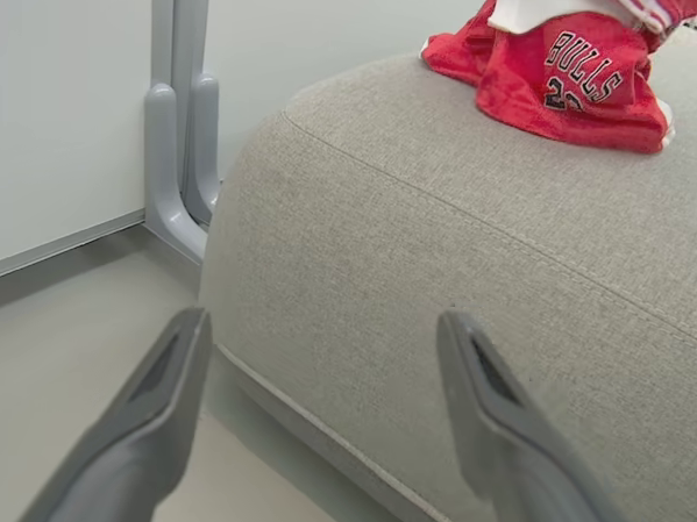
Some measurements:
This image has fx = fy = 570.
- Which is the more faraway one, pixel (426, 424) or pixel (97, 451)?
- Pixel (426, 424).
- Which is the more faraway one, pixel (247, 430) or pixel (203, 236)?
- Pixel (203, 236).
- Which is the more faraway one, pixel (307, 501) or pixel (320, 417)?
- Pixel (307, 501).
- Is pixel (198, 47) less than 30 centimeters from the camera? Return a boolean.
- False
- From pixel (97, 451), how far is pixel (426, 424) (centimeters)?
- 34.0 centimeters.
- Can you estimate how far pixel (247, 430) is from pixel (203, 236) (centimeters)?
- 26.7 centimeters.
